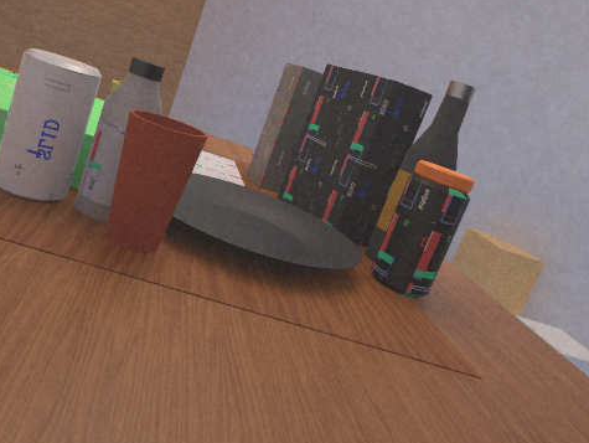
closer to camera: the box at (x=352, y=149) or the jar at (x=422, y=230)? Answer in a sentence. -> The jar is closest.
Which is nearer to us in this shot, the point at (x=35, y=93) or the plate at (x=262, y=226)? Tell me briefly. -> The point at (x=35, y=93), by the look of it.
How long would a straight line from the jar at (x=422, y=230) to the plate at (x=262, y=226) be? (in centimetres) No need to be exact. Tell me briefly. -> Straight line: 17 centimeters.
